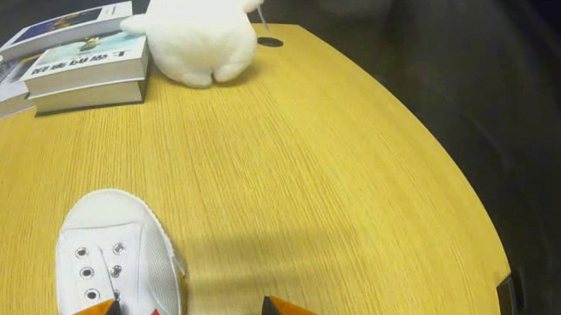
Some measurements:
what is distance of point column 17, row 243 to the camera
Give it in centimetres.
About 15.9 cm.
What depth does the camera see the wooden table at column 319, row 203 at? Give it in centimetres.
25.7 cm.
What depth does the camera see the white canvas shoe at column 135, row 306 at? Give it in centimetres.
Roughly 11.9 cm.
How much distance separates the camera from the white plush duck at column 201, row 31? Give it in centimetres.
That's 30.8 cm.
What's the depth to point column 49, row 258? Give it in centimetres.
I'd say 16.2 cm.
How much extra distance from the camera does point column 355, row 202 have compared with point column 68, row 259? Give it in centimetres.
Around 14.0 cm, I think.
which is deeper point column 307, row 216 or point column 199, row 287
Point column 307, row 216 is the farther one.
